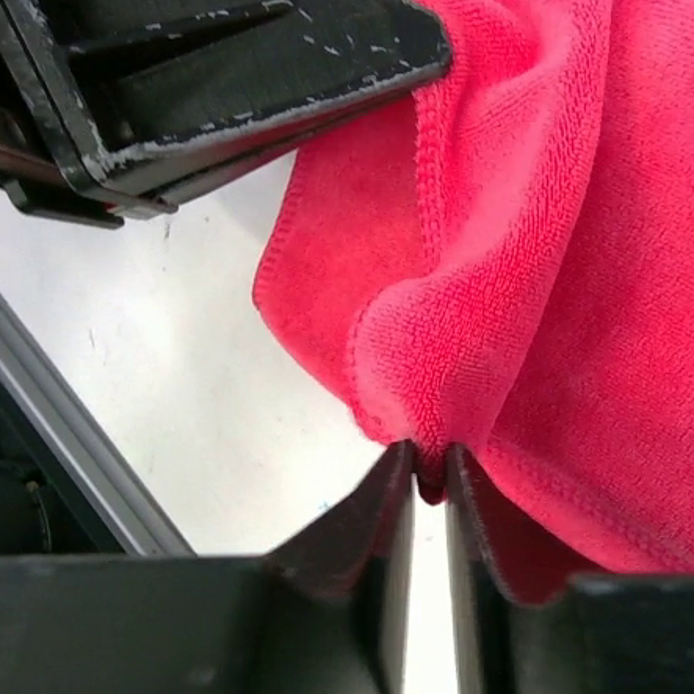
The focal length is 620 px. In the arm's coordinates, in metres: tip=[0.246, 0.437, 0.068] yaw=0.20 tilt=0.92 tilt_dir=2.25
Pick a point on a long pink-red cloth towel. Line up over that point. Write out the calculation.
Long pink-red cloth towel: pixel (614, 262)
Where the gripper would land: (428, 456)
Offset right in the picture ≈ 0.031 m
Offset up in the picture ≈ 0.049 m
Picture right, in the arm's axes = (cos(yaw), sin(yaw)) = (cos(0.20), sin(0.20)) = (0.980, 0.199)
Picture up, in the arm's axes = (-sin(yaw), cos(yaw)) = (-0.199, 0.980)
Move = offset right × picture right + offset up × picture up = 0.031 × (0.980, 0.199) + 0.049 × (-0.199, 0.980) = (0.021, 0.054) m
New position = tip + move = (0.246, 0.437) + (0.021, 0.054) = (0.267, 0.491) m
Length of the move = √(0.021² + 0.054²) = 0.058 m
Lined up already (within 0.02 m)? 0.058 ≥ 0.02, so no
